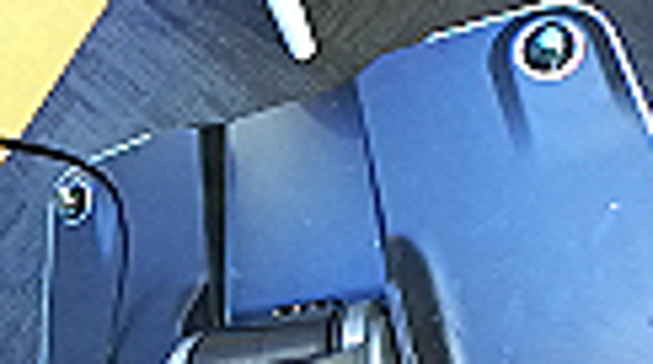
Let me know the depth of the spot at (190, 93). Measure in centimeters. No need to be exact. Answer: 93
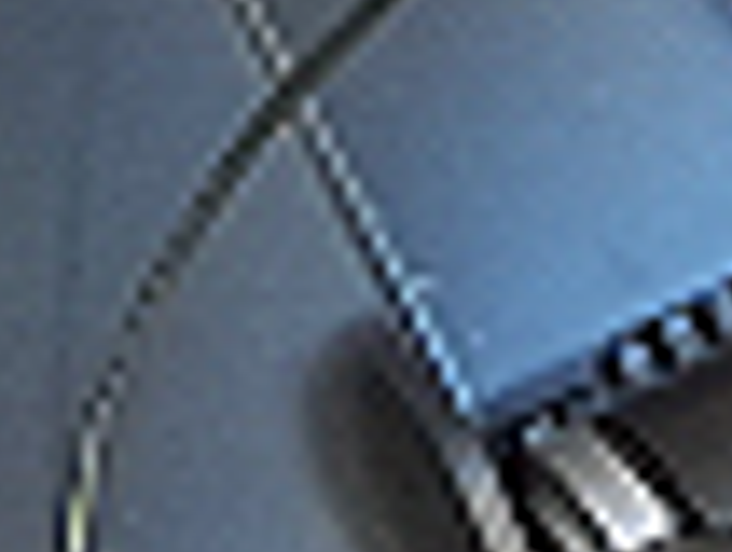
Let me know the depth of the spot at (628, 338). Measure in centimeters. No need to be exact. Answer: 43
